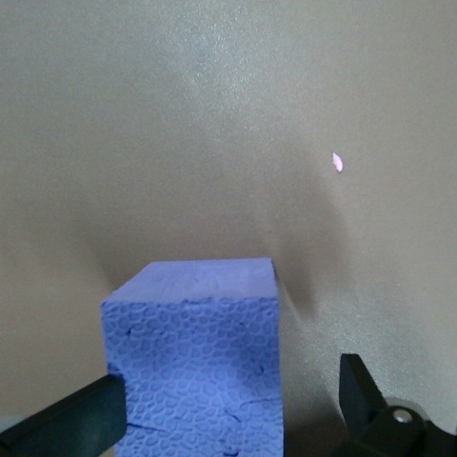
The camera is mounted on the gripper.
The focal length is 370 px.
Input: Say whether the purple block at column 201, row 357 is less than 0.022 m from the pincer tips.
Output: No
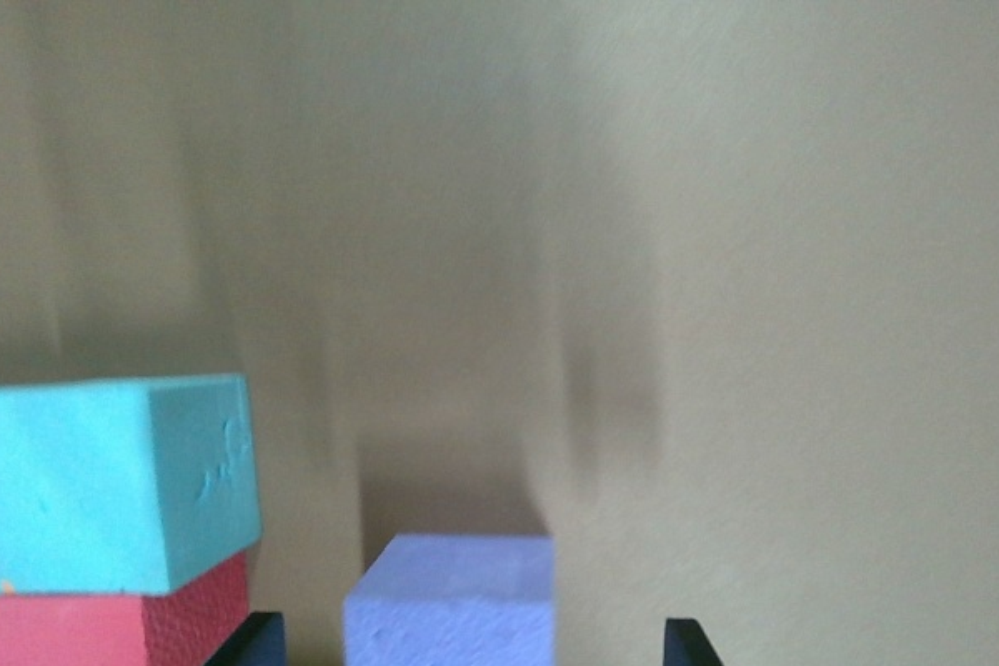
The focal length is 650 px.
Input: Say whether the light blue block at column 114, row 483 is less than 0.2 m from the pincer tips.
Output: Yes
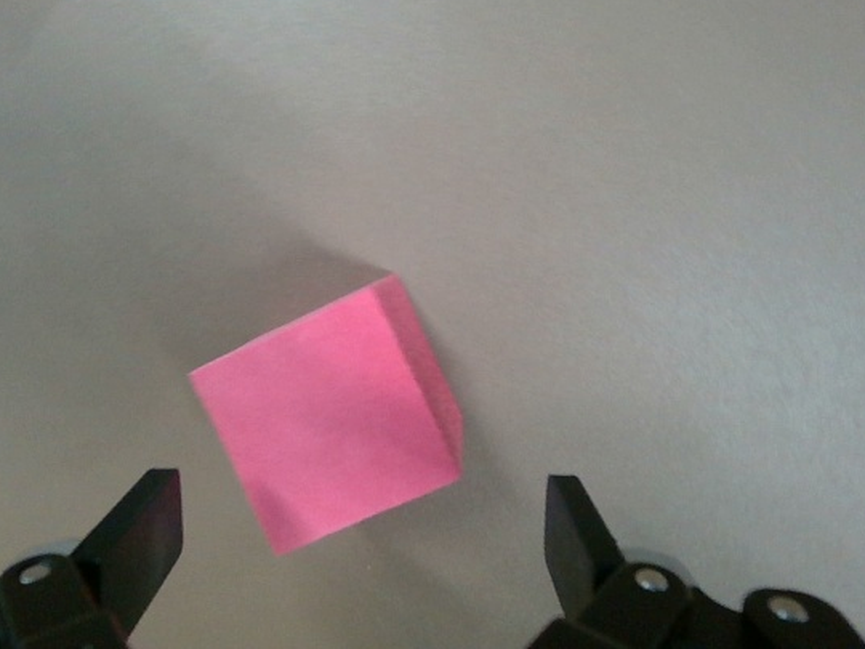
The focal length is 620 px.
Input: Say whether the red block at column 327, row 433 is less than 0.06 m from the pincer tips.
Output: Yes
